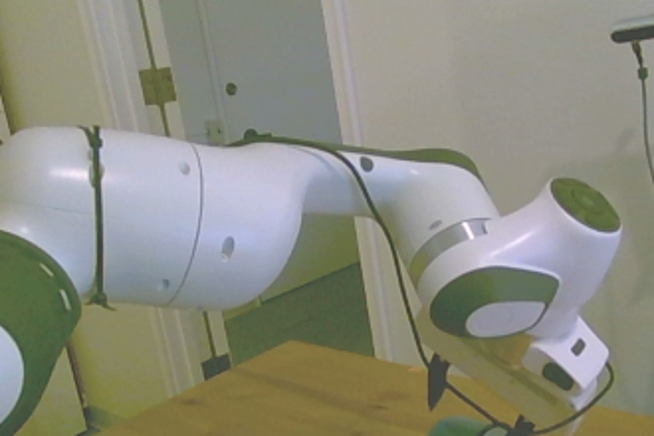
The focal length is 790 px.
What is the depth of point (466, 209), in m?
0.649
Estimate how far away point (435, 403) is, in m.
0.878
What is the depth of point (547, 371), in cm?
72.2
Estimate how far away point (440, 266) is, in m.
0.624
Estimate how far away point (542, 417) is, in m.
0.778
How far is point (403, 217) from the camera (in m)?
0.671
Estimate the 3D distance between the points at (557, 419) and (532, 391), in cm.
3.6
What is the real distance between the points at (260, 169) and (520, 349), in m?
0.323
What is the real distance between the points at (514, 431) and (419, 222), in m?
0.288
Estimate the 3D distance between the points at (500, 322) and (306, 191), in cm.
19.7
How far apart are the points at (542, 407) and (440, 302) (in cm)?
21.6
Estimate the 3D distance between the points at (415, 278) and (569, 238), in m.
0.129
